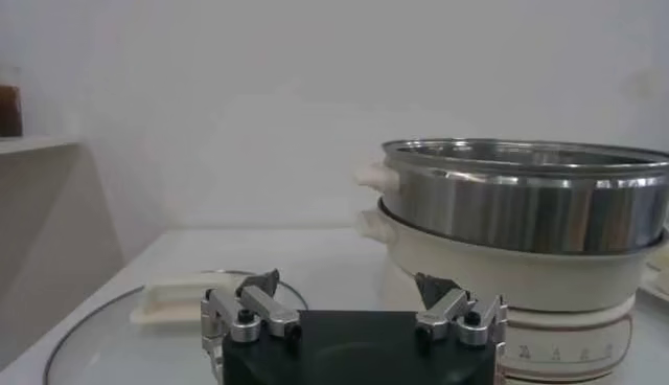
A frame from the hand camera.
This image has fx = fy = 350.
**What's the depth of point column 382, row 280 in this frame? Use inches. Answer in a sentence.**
Seen from the camera, point column 382, row 280 lies at a depth of 22.0 inches.

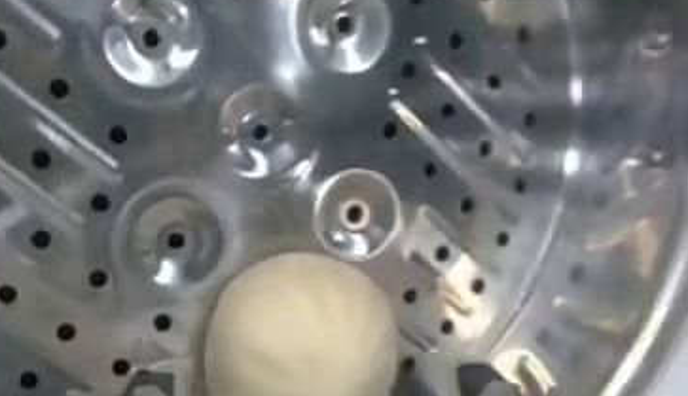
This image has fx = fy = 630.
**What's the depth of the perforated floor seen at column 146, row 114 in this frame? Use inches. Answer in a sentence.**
Seen from the camera, the perforated floor seen at column 146, row 114 lies at a depth of 9.4 inches.

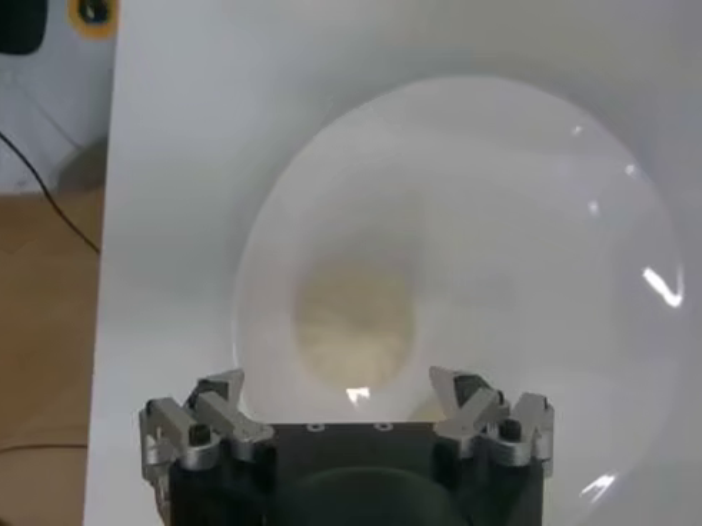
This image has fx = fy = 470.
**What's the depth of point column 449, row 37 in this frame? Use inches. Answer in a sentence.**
Seen from the camera, point column 449, row 37 lies at a depth of 12.6 inches.

